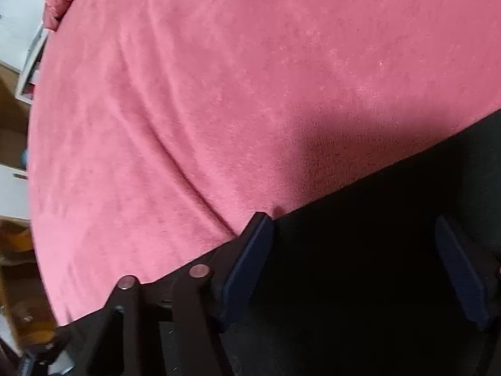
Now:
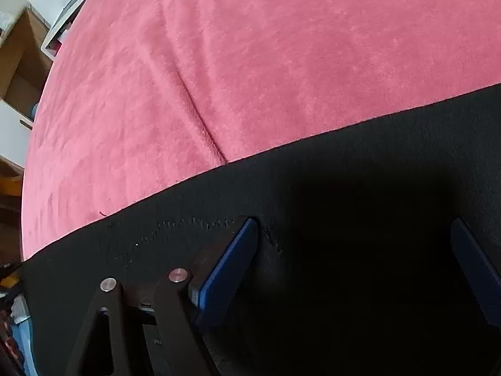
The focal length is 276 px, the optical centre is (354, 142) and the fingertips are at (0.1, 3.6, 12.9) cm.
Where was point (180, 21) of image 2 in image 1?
[142, 64]
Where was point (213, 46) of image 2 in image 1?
[183, 96]
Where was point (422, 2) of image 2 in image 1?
[403, 4]
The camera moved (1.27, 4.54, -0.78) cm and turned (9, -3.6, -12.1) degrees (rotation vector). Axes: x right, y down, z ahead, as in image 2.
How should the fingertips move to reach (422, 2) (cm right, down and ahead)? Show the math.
Match in image 1: (403, 4)
Lens distortion: too large to triangulate
Depth by eye: about 16.1 cm
Right of the camera: about 4.5 cm
Down from the camera: about -9.3 cm
Offset = (right, down, depth) - fingertips = (4.5, -9.3, 16.1) - (0.1, 3.6, 12.9) = (4.4, -12.9, 3.2) cm
Is that point where the fingertips would close? no
